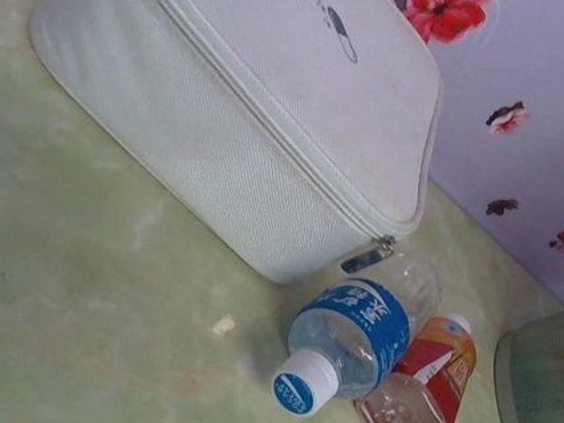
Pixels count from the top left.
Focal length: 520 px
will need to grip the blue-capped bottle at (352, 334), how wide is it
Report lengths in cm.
~5.9 cm
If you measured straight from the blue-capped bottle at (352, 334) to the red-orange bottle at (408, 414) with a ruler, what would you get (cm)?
~7.9 cm
